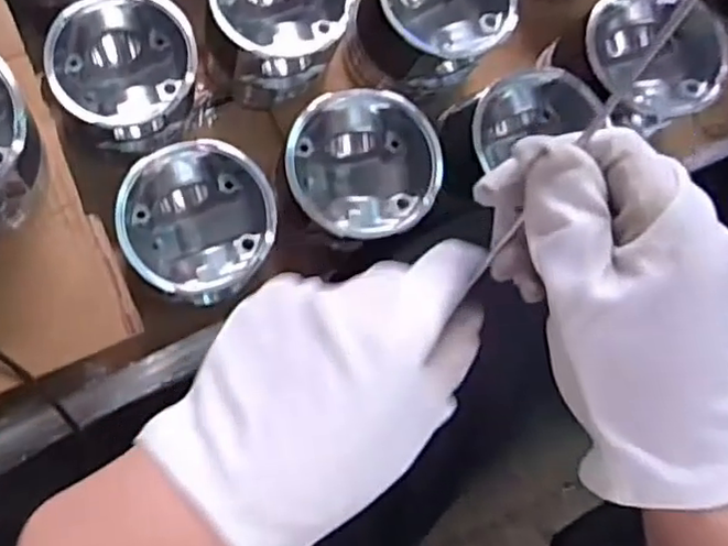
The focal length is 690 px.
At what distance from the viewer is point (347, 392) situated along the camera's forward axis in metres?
0.241

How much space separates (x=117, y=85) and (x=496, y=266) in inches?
15.04

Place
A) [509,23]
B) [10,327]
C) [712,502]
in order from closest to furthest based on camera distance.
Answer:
[712,502] < [10,327] < [509,23]

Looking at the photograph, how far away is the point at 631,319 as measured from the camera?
249 millimetres

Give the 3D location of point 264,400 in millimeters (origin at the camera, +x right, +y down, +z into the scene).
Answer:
(-36, 43, 238)

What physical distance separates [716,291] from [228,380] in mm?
165

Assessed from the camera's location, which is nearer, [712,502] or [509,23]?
[712,502]

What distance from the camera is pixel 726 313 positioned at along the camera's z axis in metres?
0.271

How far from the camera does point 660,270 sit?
24.9 centimetres

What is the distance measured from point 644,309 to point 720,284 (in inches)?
1.30

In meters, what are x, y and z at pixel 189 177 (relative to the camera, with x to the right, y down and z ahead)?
(-0.132, -0.071, 0.497)

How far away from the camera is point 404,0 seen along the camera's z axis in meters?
0.597

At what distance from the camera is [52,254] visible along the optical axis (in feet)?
1.458

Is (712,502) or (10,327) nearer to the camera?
(712,502)

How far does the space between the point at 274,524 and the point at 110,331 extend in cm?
26.0

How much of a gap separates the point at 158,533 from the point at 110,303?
240 mm

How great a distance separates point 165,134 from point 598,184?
0.368 metres

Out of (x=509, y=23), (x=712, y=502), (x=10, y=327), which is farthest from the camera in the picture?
(x=509, y=23)

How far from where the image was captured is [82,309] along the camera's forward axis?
0.444 metres

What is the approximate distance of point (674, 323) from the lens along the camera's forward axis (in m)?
0.254

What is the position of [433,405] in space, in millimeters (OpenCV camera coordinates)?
(21, 47, 271)

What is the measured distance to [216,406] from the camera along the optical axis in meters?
0.244
